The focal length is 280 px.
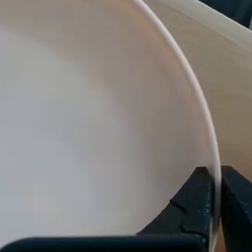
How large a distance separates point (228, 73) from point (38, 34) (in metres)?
0.09

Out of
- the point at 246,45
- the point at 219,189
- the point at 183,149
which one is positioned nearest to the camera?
the point at 219,189

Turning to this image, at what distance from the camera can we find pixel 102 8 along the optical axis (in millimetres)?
119

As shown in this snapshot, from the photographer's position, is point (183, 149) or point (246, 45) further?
point (246, 45)

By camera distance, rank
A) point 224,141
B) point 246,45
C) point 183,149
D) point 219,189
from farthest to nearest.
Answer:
point 246,45 > point 224,141 > point 183,149 > point 219,189

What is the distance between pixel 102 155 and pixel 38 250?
0.10m

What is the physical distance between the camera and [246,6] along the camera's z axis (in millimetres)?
564

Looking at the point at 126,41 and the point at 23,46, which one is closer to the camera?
the point at 126,41

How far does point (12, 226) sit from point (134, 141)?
76 mm

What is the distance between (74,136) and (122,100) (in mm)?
31

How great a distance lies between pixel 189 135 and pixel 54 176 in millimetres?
72

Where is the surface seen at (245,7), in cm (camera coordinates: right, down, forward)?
(25.9, -26.0, 56.4)

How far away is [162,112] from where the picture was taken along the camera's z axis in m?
0.12

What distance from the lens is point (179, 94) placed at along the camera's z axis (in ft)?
0.36

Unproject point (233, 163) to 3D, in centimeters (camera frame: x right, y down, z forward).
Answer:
(5.6, 2.0, 13.7)

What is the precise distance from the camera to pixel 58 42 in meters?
0.14

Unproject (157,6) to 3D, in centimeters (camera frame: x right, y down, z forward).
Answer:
(1.6, -5.9, 13.5)

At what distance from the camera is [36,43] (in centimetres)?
13.9

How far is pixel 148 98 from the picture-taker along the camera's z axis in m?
0.12

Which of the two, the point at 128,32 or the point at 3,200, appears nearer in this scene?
the point at 128,32

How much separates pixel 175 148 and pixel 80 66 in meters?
0.06

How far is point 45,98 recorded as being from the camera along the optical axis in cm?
14.2

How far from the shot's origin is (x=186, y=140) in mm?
112
